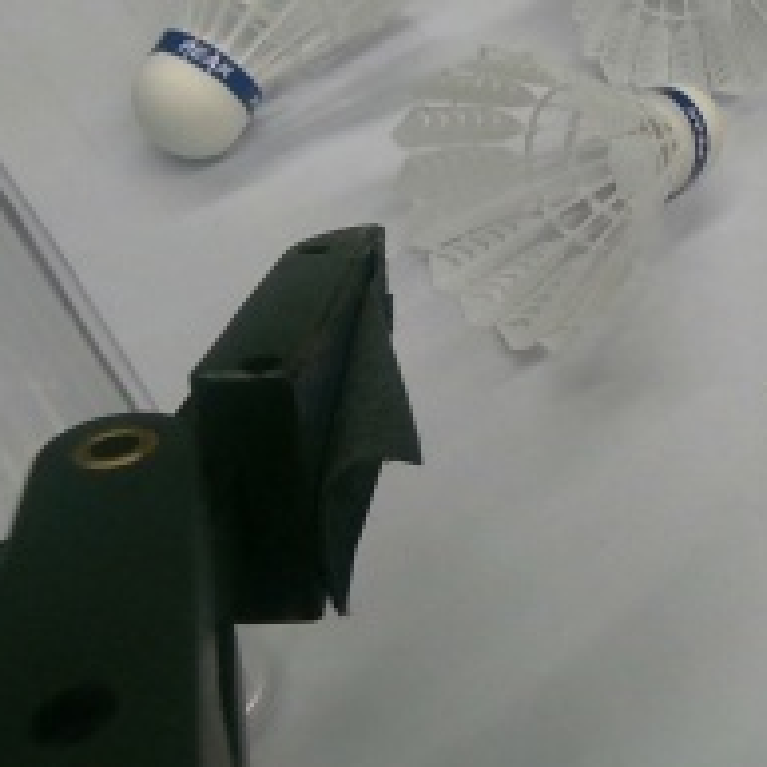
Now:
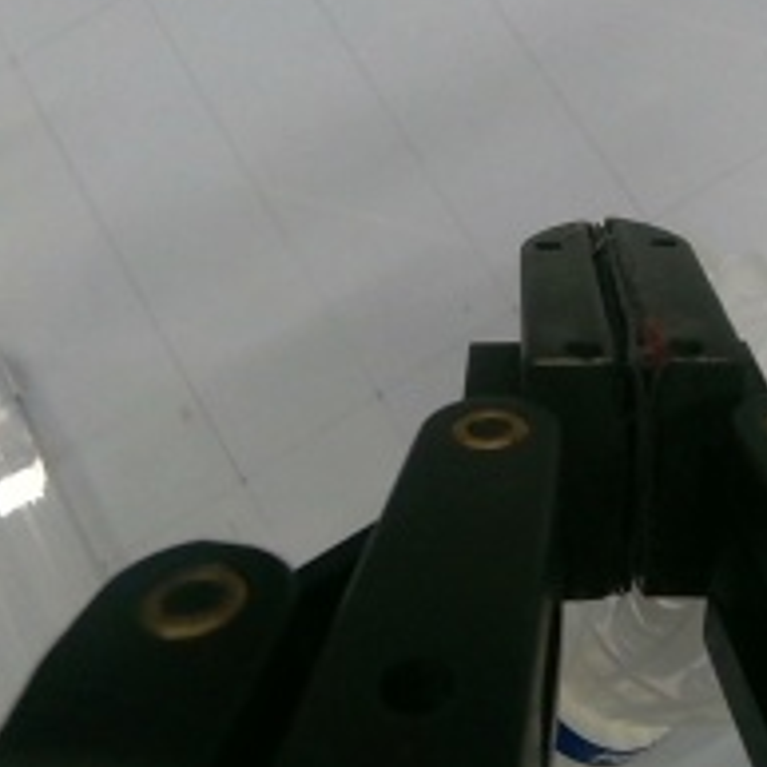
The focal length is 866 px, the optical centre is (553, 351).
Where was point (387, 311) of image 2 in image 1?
out of view
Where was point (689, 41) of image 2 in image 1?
out of view
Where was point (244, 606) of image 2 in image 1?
on the gripper
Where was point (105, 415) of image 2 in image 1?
out of view
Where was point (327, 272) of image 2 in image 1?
out of view
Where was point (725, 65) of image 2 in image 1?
out of view
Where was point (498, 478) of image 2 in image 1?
on the gripper
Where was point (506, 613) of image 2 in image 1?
on the gripper
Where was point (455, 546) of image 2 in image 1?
on the gripper
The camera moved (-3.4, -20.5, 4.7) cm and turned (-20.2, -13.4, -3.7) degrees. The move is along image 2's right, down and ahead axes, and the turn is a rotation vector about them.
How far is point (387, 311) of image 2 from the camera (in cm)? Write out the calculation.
In image 1: out of view, so can't triangulate
Estimated depth ≈ 16.6 cm
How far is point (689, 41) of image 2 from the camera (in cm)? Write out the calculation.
In image 1: out of view, so can't triangulate
Estimated depth ≈ 17.3 cm
